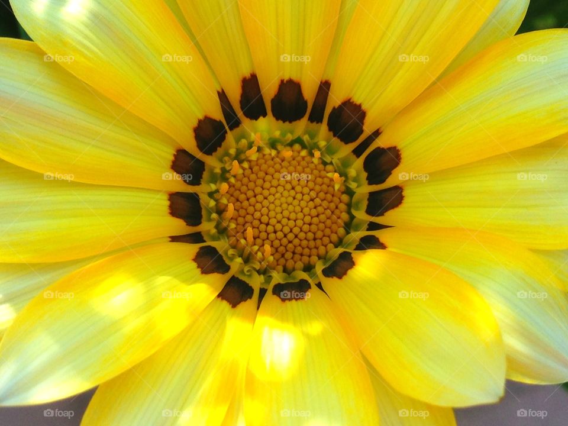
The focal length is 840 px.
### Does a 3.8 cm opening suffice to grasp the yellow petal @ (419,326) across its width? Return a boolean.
true

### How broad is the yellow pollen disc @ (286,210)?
The yellow pollen disc @ (286,210) has a width of 1.8 cm.

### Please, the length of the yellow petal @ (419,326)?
Tip to tip, the yellow petal @ (419,326) measures about 2.7 cm.

